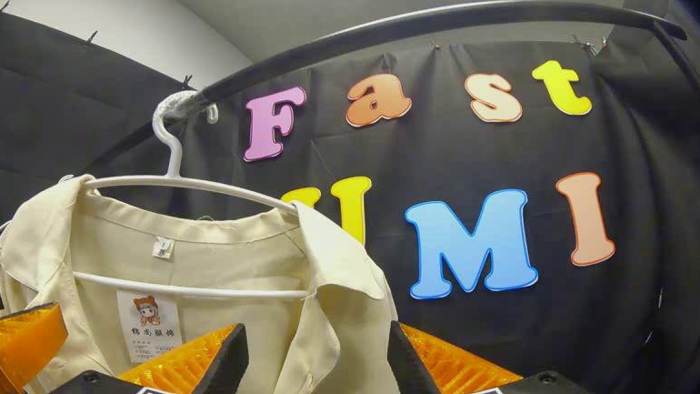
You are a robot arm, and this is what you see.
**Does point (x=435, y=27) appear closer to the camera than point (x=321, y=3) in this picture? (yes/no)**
Yes

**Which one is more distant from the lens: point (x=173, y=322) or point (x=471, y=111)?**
Point (x=471, y=111)

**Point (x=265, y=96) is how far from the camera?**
Approximately 1117 mm

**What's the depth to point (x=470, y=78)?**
Approximately 879 mm

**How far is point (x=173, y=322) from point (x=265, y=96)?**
Approximately 1123 mm

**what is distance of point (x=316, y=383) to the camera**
Approximately 171 mm

